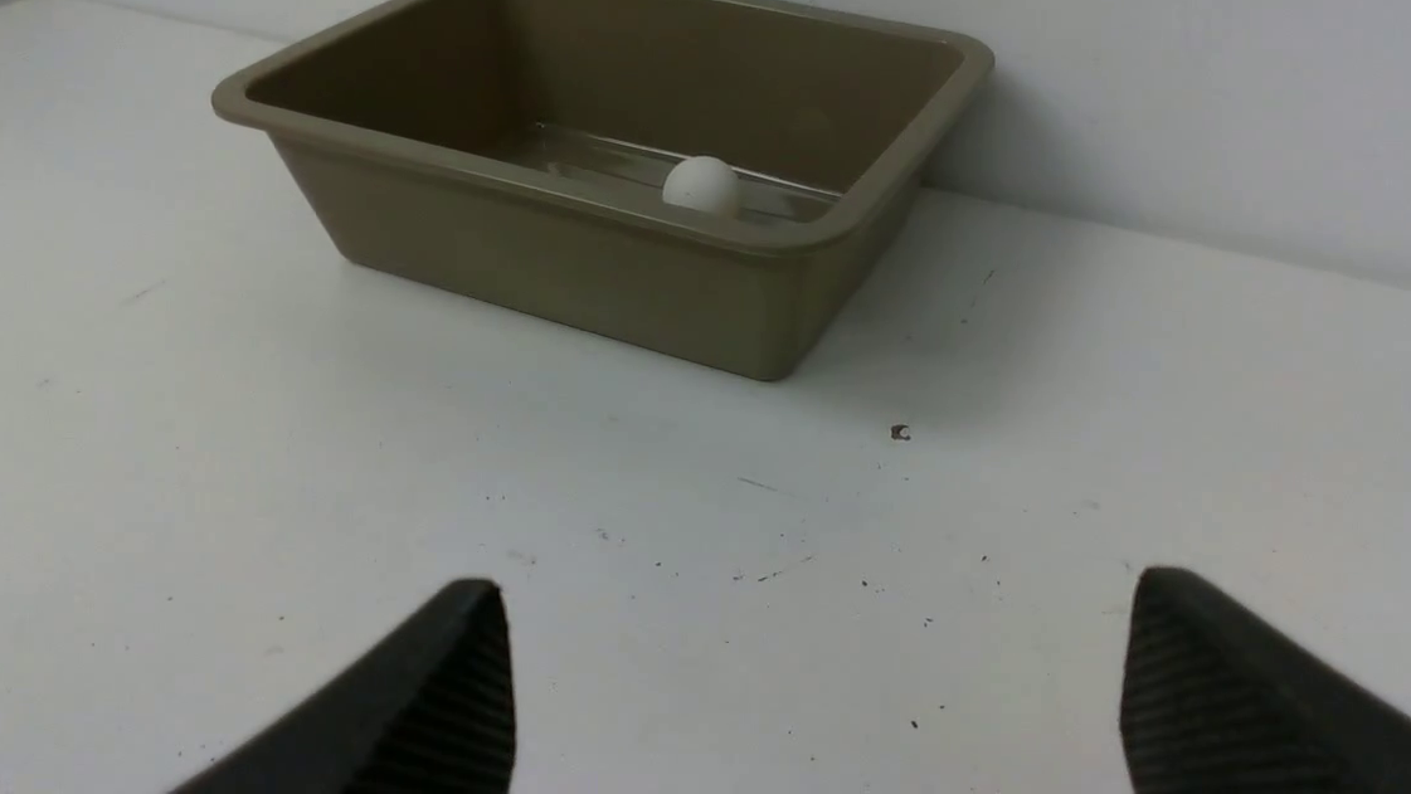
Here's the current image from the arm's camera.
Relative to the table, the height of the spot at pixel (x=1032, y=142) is 3.4 cm.
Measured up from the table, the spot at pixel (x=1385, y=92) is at 9.3 cm.
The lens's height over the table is 30.5 cm.
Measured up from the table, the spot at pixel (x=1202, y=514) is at 0.0 cm.
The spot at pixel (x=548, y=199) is 8.8 cm above the table.
